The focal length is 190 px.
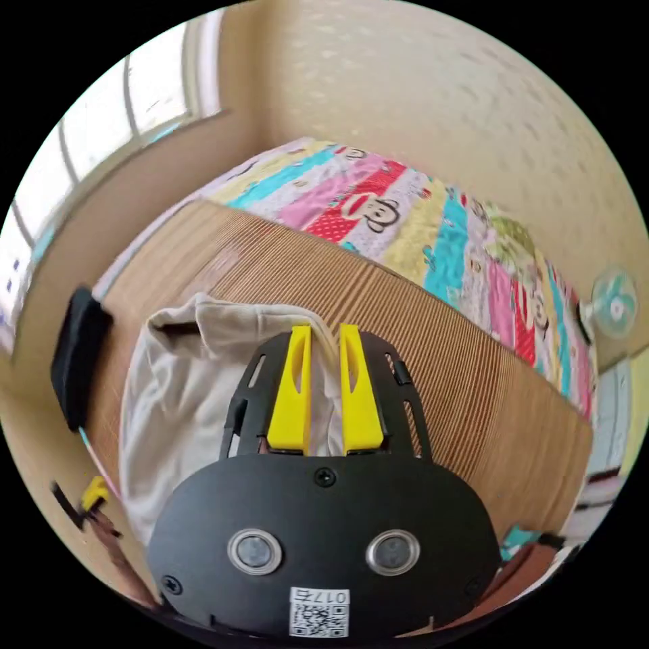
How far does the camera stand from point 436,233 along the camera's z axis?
541 mm

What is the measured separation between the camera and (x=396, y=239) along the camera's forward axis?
510 mm

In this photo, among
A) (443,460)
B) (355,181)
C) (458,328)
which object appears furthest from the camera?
(355,181)

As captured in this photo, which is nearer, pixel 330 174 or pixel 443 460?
pixel 443 460

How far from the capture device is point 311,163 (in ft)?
2.389

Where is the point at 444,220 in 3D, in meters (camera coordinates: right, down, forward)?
(0.485, -0.440, 0.583)

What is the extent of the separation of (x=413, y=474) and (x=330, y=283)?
42.2 cm

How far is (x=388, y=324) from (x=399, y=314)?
0.039 m

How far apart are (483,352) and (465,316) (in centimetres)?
10.7

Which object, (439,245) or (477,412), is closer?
(477,412)

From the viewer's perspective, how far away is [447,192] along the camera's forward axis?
688 mm

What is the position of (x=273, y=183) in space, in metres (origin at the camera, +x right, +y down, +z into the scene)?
(-0.209, -0.620, 0.639)

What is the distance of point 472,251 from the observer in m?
0.531

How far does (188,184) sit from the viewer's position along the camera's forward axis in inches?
32.30

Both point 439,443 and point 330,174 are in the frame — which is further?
point 330,174

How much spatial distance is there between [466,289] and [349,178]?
2.162 ft

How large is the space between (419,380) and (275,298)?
36.0 cm

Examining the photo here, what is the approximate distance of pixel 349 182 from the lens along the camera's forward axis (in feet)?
2.122

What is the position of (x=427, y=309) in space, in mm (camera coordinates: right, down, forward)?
(255, -52, 417)

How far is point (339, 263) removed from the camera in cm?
46.1

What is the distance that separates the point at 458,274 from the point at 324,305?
0.436 metres

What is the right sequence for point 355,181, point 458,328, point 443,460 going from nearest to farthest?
point 443,460, point 458,328, point 355,181

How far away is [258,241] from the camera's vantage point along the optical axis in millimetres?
493
